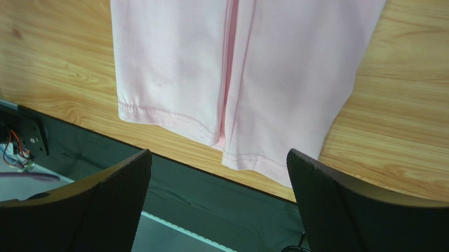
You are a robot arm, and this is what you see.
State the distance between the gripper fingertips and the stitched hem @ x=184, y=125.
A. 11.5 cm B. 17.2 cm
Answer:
A.
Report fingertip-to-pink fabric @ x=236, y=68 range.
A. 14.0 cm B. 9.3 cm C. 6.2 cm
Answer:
B.
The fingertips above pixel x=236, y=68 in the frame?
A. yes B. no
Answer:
B.
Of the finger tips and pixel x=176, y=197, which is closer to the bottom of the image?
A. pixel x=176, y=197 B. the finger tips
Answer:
A.
